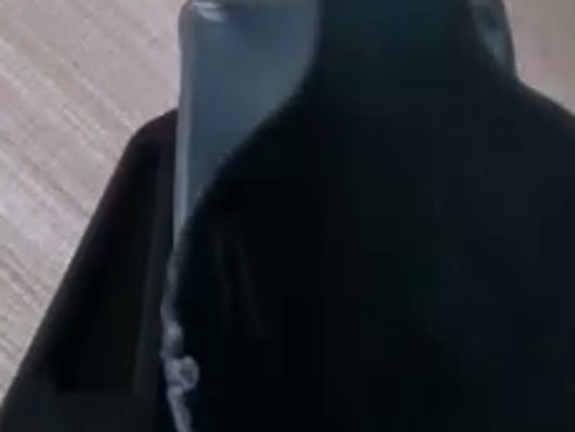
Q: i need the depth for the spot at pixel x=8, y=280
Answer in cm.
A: 24.8
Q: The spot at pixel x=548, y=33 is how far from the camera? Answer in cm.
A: 28.4
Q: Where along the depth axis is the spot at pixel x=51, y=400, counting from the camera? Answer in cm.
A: 8.0
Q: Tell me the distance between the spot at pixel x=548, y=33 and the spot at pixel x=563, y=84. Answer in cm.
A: 1.8
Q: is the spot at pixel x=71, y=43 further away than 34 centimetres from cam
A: Nope.
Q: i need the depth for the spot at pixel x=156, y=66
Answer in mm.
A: 256
